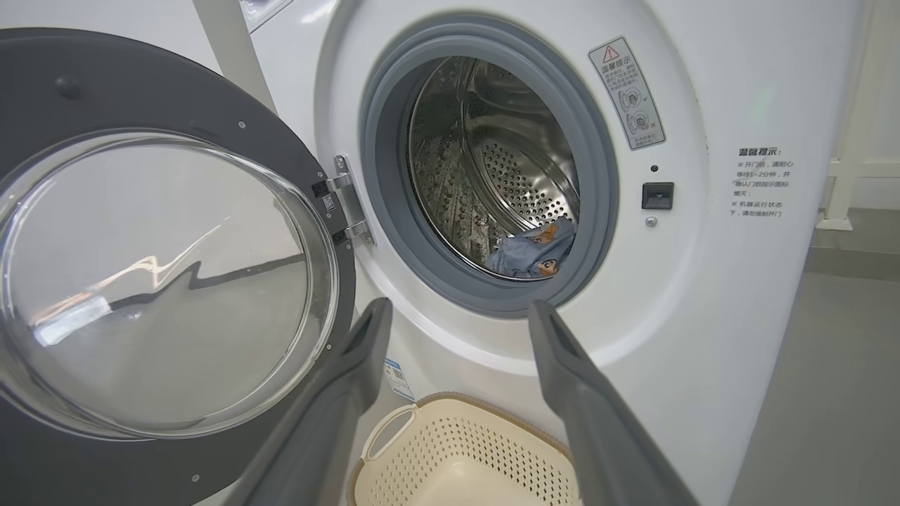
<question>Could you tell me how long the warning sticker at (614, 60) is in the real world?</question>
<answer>Around 8.0 cm, longest side.</answer>
